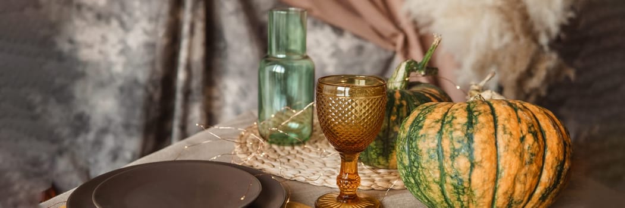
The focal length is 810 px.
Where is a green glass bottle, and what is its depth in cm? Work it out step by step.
Position in the image: (285, 81)
Edge pixels: (284, 144), (288, 8)
Size in the image = sqrt((288 - 284)**2 + (144 - 8)**2) = 136 px
Actual size ~ 20.8 cm
Distance = focal length * actual size / size in the image = 810 * 20.8 / 136 = 123.9 cm
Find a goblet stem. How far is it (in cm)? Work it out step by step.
Position in the image: (348, 178)
Edge pixels: (347, 202), (349, 153)
Size in the image = sqrt((349 - 347)**2 + (202 - 153)**2) = 49 px
Actual size ~ 6.0 cm
Distance = focal length * actual size / size in the image = 810 * 6.0 / 49 = 99.2 cm
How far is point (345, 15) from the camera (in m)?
1.643
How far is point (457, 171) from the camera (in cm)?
89.7
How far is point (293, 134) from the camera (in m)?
1.247
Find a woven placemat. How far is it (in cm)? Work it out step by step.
Position in the image: (307, 161)
Edge pixels: (235, 144), (402, 183)
Size in the image = sqrt((402 - 235)**2 + (183 - 144)**2) = 171 px
Actual size ~ 24.4 cm
Distance = focal length * actual size / size in the image = 810 * 24.4 / 171 = 115.6 cm
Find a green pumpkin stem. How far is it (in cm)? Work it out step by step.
Position in the image: (413, 68)
Edge pixels: (388, 88), (440, 38)
Size in the image = sqrt((440 - 388)**2 + (88 - 38)**2) = 72 px
Actual size ~ 10.2 cm
Distance = focal length * actual size / size in the image = 810 * 10.2 / 72 = 114.8 cm
